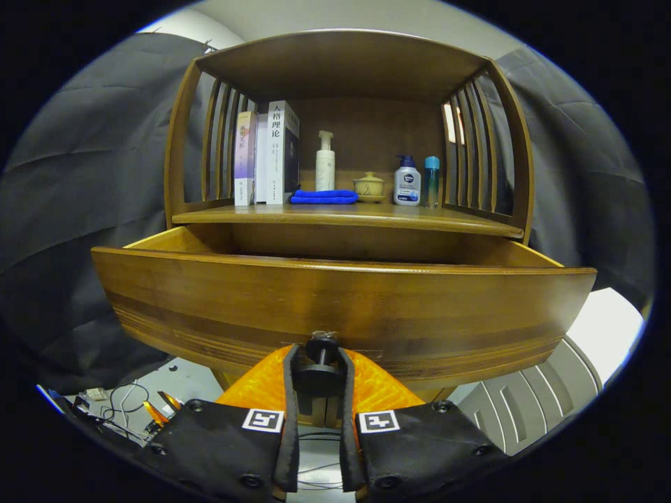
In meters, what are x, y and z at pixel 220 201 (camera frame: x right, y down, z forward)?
(-0.240, -0.124, 0.430)

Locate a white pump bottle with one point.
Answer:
(326, 163)

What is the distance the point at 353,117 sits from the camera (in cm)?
53.0

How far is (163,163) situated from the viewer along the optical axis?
0.67 metres

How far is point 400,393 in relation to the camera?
0.264 feet

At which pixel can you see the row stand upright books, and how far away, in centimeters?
(274, 154), 41.1 centimeters

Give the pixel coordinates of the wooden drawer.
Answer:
(347,307)

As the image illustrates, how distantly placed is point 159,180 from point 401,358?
101.7cm

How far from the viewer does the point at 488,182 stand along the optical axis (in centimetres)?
34.8

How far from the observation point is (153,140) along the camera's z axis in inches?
23.61

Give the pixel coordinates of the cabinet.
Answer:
(347, 70)

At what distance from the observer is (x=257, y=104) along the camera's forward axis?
505 millimetres

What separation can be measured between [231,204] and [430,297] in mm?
469

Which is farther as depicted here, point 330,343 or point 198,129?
point 198,129

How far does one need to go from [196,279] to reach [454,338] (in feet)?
0.64

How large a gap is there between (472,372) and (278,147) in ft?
1.66

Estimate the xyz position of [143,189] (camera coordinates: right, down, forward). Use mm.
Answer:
(-741, -292, 625)

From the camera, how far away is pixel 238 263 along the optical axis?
0.436 ft

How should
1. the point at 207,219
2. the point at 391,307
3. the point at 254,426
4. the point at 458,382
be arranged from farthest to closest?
the point at 207,219 > the point at 458,382 > the point at 391,307 > the point at 254,426

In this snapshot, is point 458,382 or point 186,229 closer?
point 458,382

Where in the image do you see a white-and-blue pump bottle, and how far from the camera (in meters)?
(408, 183), 0.491 meters

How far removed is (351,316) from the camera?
0.14 meters

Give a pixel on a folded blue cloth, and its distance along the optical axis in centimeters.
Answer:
[323,198], 44.5 centimeters
